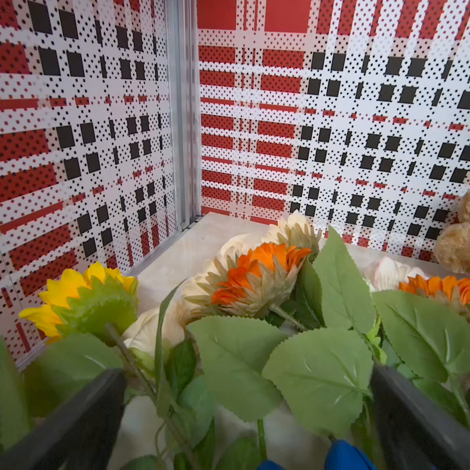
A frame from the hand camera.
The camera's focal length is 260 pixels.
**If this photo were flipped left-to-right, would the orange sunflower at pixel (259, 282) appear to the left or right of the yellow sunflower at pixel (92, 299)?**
left

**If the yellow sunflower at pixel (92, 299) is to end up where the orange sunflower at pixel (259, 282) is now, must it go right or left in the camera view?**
right

